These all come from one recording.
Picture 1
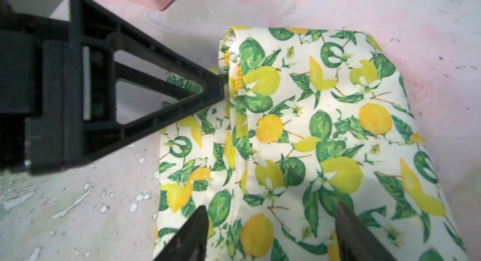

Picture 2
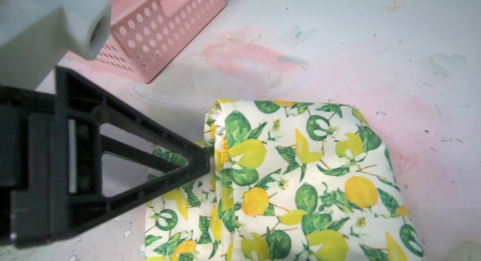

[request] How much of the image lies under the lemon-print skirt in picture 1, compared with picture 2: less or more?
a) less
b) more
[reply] b
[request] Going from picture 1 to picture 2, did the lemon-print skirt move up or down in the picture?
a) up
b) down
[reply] b
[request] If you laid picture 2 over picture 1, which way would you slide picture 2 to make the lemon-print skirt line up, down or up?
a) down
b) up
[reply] b
